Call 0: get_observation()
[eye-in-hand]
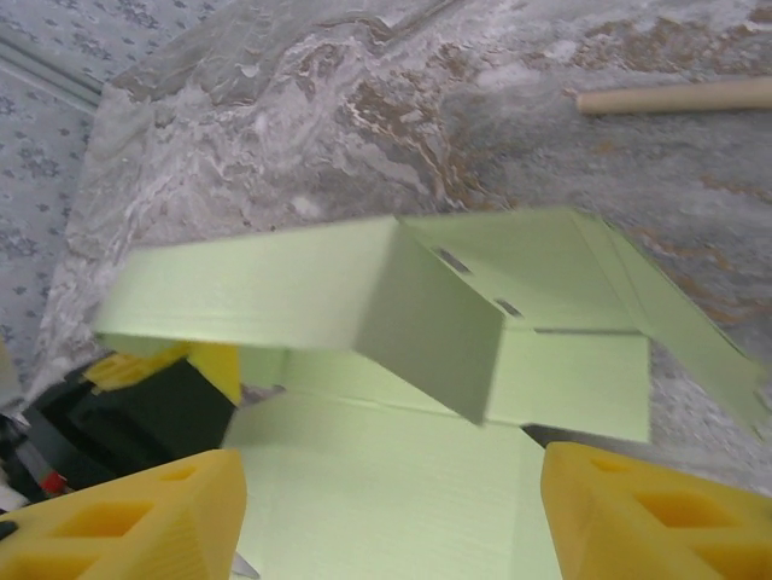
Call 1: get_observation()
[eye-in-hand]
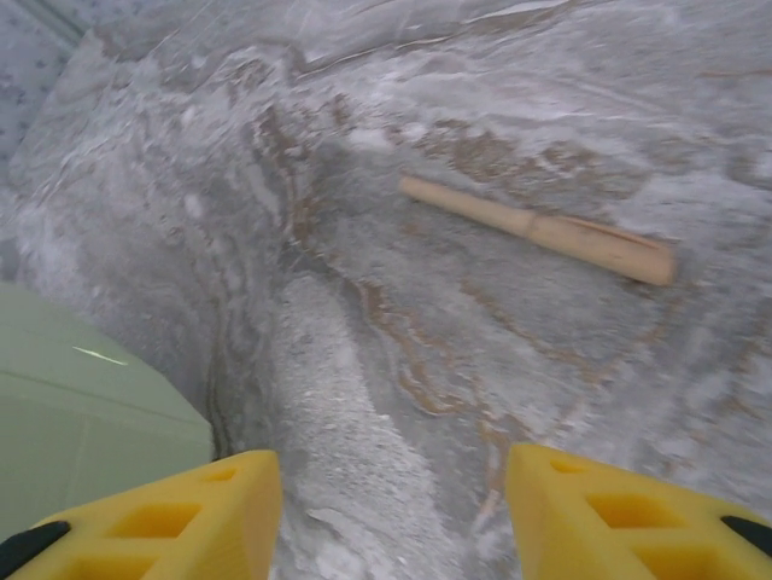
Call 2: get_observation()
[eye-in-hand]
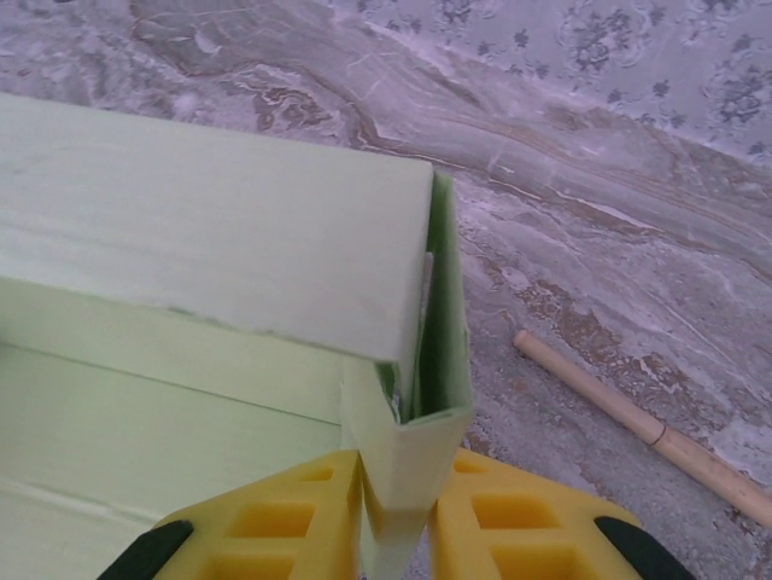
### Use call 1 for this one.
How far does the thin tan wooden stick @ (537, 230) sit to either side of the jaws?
right: 0.063 metres

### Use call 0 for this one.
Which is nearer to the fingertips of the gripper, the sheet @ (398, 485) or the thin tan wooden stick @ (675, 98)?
the sheet

